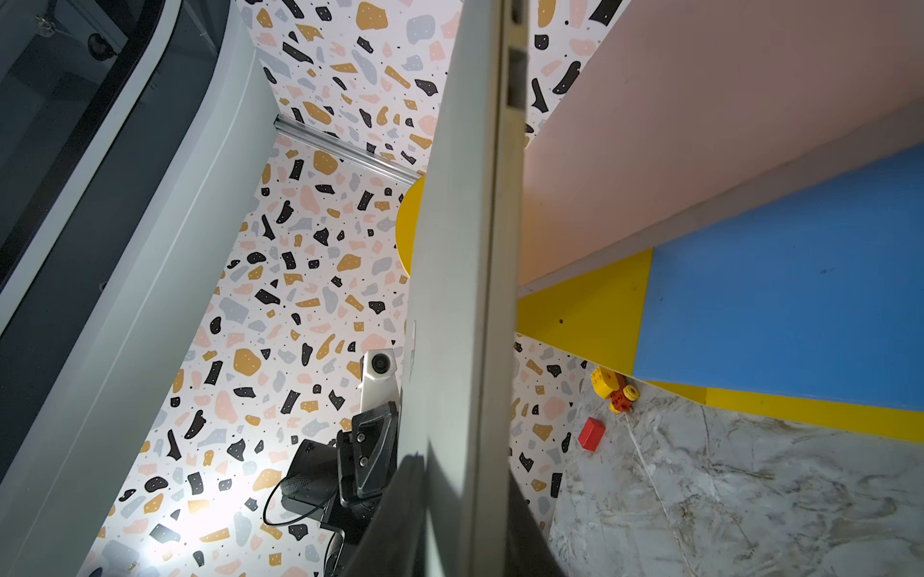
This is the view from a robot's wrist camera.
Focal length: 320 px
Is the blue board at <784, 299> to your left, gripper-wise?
No
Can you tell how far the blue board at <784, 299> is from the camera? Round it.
About 32 centimetres
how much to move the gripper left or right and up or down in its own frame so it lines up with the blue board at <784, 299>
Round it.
Right by 32 centimetres; down by 6 centimetres
